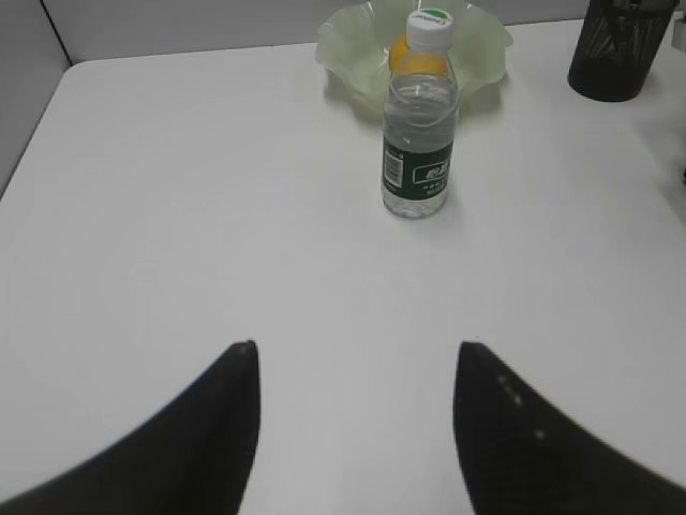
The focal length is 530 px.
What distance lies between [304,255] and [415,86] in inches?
6.45

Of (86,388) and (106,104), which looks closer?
(86,388)

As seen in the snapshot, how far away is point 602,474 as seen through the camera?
7.0 centimetres

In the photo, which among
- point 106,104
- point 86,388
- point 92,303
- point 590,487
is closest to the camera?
point 590,487

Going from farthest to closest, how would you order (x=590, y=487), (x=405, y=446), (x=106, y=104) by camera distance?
(x=106, y=104) → (x=405, y=446) → (x=590, y=487)

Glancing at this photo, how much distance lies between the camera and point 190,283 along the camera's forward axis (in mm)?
432

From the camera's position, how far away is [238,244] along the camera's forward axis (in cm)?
45.9

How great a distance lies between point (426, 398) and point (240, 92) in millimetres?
415

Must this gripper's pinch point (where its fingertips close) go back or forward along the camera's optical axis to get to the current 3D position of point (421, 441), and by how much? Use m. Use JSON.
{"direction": "forward", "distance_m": 0.221}

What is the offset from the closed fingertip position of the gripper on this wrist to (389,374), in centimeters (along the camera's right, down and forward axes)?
(3.0, 6.1, 25.2)

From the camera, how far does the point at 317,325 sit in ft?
1.32

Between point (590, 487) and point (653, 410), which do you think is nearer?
point (590, 487)

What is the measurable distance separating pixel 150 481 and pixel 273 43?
2.231 ft

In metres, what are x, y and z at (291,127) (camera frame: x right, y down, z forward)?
(-0.056, -0.120, 0.567)

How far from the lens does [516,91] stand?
594 millimetres

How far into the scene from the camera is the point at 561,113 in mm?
564

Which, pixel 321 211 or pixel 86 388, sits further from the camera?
pixel 321 211

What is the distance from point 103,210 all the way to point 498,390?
18.67 inches

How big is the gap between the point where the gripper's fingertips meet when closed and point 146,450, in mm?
54

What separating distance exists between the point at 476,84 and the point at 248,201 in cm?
26.2

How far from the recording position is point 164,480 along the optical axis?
6.8 cm

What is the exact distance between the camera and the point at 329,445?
0.34m

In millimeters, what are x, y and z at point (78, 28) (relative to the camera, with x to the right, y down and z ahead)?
(-320, -254, 644)

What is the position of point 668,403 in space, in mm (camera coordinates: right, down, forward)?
(215, 109, 352)

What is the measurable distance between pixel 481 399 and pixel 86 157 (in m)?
0.55

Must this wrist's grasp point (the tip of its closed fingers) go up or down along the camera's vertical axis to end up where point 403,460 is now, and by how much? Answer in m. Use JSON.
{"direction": "down", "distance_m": 0.104}

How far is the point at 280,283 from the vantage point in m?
0.43
